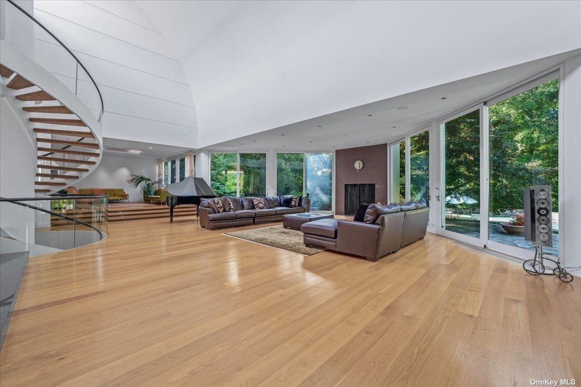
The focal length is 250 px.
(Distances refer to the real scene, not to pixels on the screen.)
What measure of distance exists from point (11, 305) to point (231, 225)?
184 inches

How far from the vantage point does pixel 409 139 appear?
7.51 metres

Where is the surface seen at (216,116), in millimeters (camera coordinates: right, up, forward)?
(-2508, 2623, 8430)

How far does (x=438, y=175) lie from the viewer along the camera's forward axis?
576 cm

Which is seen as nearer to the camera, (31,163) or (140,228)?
(31,163)

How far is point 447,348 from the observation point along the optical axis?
1.67m

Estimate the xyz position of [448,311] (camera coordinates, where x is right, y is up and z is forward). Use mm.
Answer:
(1391, -1037, 2184)

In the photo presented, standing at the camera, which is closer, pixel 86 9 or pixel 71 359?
pixel 71 359

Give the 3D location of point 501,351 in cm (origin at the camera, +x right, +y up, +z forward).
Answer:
(140, -104, 164)

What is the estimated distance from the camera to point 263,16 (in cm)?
519

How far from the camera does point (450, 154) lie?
5.43 m

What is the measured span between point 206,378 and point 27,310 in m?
1.98

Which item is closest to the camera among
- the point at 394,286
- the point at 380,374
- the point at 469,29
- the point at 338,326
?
the point at 380,374

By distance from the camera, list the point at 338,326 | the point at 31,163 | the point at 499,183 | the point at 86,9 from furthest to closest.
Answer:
the point at 86,9 → the point at 31,163 → the point at 499,183 → the point at 338,326

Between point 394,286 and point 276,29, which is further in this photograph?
point 276,29

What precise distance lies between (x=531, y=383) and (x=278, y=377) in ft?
4.60

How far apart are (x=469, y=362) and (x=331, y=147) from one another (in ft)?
29.6

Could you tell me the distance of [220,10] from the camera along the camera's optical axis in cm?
566

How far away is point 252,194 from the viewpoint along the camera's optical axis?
411 inches

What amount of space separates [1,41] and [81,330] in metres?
4.18

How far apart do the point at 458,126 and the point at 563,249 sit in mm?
2956

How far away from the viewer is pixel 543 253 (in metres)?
3.37

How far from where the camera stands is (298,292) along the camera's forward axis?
255cm
